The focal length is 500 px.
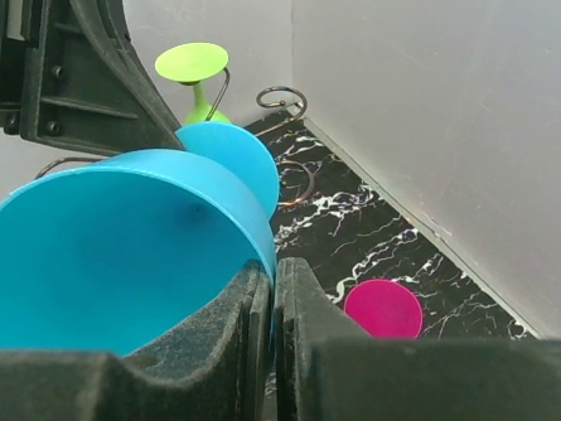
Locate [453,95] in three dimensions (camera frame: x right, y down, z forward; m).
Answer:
(0.236, -0.157, 0.667)

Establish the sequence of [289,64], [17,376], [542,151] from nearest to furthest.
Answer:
1. [17,376]
2. [542,151]
3. [289,64]

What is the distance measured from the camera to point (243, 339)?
0.093 metres

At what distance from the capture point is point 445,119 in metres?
0.695

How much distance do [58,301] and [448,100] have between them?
62.9cm

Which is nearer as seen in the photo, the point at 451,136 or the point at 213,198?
the point at 213,198

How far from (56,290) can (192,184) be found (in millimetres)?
67

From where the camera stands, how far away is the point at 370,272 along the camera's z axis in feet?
2.444

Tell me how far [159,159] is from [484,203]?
64.5cm

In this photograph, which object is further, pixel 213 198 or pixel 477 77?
pixel 477 77

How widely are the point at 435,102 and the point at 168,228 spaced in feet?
1.969

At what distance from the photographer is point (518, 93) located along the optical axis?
58.2cm

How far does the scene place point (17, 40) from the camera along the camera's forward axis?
0.843 feet

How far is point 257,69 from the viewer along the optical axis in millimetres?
937

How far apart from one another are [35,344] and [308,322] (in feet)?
0.323

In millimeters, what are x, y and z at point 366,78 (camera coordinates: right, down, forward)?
(140, -215, 806)

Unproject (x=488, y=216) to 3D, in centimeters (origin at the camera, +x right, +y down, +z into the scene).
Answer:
(29.9, 0.8, 69.9)

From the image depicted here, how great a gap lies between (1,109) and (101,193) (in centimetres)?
14.3

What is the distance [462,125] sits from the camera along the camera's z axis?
0.674 metres

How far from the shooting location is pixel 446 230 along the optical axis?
78.4 centimetres

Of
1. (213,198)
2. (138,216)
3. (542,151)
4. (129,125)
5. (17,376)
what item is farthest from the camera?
(542,151)

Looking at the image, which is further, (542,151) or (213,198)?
(542,151)

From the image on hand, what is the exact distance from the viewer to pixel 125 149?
0.276 meters
